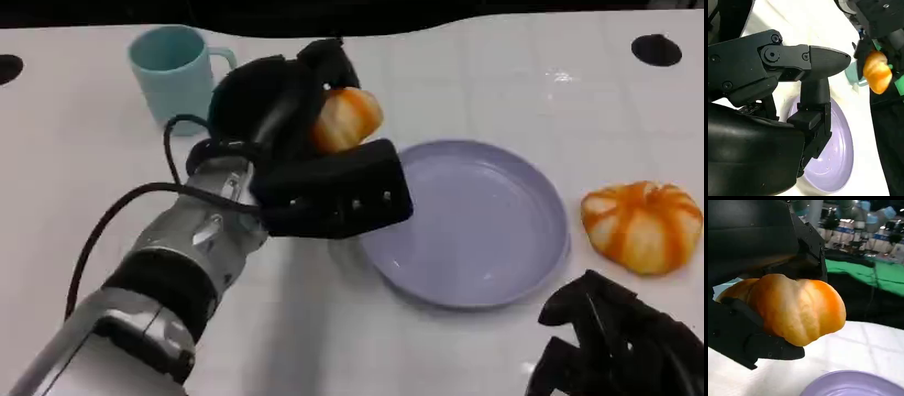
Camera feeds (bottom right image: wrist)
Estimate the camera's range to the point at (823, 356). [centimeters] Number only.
29.6
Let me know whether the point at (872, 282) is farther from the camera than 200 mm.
Yes.
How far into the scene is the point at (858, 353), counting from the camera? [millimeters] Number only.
324
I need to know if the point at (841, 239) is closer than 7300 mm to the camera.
Yes.
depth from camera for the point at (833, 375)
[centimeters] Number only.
21.7
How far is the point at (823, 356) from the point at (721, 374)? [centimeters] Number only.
16.9
